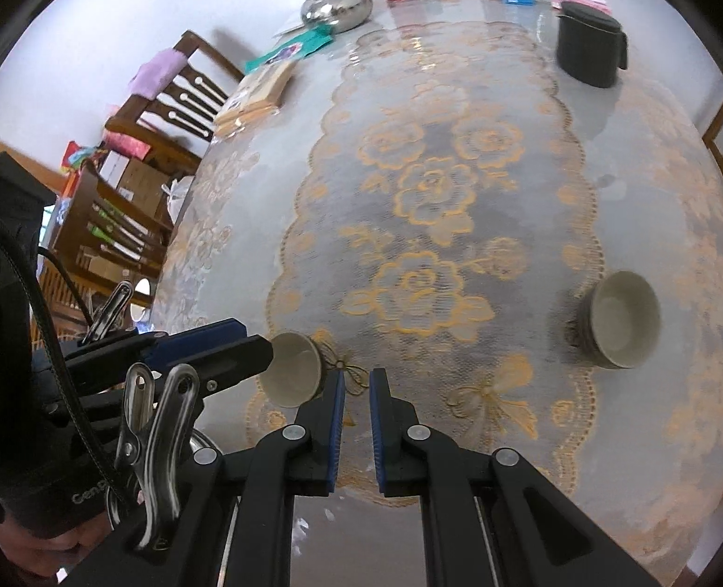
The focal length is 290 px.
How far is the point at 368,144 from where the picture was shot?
0.933 feet

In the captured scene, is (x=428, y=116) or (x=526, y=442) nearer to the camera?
(x=526, y=442)

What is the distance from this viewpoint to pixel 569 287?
0.591 ft

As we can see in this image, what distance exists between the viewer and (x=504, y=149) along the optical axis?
0.227 meters

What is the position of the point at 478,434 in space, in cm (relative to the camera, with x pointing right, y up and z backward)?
(8.6, -10.2, -17.9)

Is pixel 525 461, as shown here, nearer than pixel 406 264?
Yes

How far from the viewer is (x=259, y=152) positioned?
0.355 metres

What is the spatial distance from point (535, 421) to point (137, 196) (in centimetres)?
180.2

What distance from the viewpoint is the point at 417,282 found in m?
0.227

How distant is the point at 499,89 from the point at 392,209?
8.31 inches

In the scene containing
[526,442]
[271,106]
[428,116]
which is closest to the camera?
[526,442]

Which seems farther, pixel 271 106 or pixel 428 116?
pixel 271 106

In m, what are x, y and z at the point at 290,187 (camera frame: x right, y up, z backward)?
(-0.080, 0.121, -0.307)

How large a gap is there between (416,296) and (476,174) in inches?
4.97

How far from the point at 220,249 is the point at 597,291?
377 mm

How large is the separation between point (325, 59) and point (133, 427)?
556 mm

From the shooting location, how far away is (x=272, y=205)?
0.312m

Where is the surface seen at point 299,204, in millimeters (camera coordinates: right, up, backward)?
(-66, 96, -295)

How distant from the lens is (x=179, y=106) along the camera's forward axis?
23.61 inches

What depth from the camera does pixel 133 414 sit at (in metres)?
0.065

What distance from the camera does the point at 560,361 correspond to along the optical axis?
0.170 m

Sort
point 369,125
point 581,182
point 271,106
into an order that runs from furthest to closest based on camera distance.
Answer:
point 271,106 → point 369,125 → point 581,182

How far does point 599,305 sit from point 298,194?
294mm
